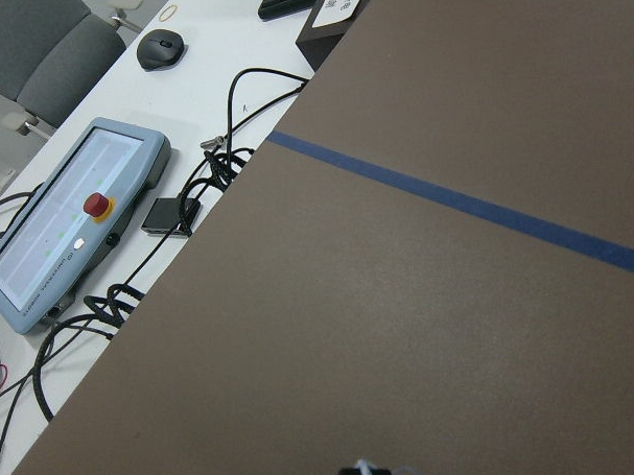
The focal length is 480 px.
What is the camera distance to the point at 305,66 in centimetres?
60.5

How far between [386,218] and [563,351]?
0.12 m

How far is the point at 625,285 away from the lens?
201 millimetres

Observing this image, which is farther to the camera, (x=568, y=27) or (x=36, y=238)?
(x=36, y=238)

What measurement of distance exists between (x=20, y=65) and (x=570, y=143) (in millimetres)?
1824

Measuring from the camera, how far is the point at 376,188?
0.981 ft

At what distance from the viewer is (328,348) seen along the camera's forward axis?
0.847 ft

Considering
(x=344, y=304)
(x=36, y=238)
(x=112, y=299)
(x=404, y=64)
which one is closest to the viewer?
(x=344, y=304)

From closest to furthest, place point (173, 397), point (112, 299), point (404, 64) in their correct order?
point (173, 397) → point (404, 64) → point (112, 299)

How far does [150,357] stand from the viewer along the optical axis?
323mm

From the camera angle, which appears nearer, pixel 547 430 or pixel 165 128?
pixel 547 430

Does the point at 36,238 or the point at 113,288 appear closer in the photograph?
the point at 113,288

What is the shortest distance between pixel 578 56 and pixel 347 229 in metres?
0.17

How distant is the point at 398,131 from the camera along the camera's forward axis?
12.38 inches

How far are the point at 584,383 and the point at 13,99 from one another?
1.88 m

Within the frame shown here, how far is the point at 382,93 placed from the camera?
13.44 inches

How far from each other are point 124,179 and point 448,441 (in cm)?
52.9

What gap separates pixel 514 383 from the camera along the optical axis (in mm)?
204

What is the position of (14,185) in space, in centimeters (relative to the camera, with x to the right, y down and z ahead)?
(-54.7, -9.4, 87.8)

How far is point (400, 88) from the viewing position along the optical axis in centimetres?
33.5

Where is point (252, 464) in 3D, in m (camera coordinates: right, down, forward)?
(-0.033, 0.115, 0.246)

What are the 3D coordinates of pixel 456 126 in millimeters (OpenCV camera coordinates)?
(85, -67, 292)

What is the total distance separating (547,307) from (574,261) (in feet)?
0.08
